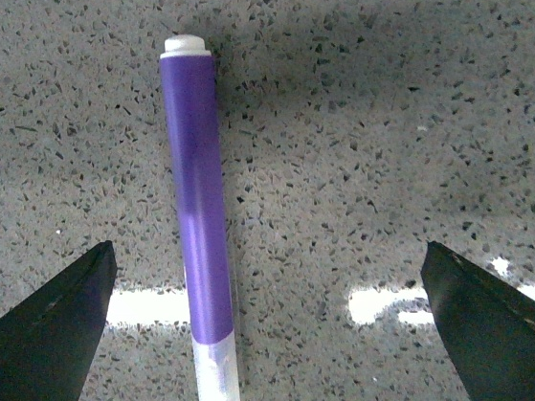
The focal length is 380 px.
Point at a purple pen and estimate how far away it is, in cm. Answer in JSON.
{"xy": [186, 63], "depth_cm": 10.6}
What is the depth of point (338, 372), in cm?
13.2
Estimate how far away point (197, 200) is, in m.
0.116
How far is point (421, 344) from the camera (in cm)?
12.4
